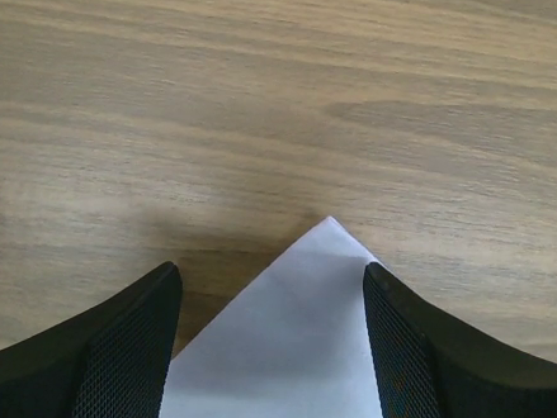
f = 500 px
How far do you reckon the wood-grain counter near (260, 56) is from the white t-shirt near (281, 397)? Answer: approximately 10.7 cm
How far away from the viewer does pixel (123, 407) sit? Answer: approximately 9.9 cm
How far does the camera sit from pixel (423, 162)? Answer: approximately 15.6 cm
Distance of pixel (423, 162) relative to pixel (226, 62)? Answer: approximately 6.8 cm
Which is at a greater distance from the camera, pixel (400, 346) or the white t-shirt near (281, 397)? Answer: the white t-shirt near (281, 397)
